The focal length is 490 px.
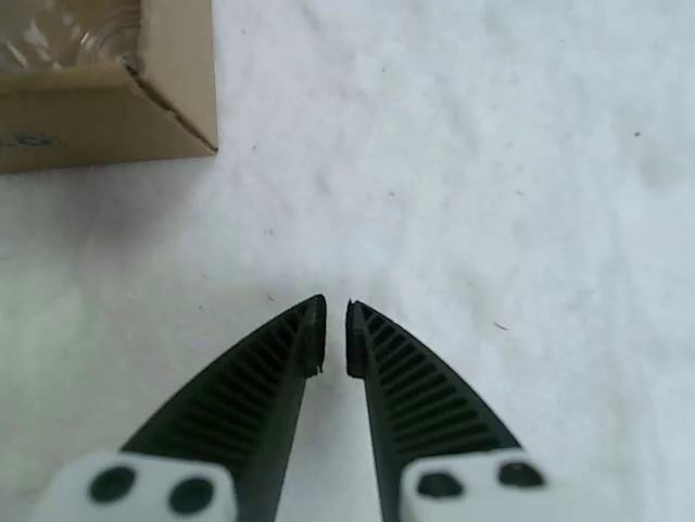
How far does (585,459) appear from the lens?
152mm

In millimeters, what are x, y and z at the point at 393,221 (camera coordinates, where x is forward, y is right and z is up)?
(162, 18, 11)

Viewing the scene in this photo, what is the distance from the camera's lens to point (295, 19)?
0.172 m

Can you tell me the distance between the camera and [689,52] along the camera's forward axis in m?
0.164

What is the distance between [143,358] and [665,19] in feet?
0.678

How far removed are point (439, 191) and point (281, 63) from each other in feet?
0.230

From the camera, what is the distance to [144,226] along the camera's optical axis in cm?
16.6

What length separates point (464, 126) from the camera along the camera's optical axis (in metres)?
0.165

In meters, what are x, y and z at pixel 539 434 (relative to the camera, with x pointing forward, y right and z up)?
(0.153, 0.061, -0.055)

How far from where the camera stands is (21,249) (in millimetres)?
168

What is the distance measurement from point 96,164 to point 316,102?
0.255 feet

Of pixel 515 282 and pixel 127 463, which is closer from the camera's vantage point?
pixel 127 463

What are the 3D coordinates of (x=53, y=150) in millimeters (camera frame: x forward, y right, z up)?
(147, -85, 31)

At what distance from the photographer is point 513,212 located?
161 mm

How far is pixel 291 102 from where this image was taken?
0.169 meters

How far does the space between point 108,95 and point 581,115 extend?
142 mm

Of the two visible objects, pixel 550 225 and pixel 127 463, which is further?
pixel 550 225

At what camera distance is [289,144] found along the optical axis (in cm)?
16.7

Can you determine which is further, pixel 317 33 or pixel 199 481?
pixel 317 33

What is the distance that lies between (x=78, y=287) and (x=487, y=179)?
0.140m

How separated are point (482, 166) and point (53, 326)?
15.2 centimetres
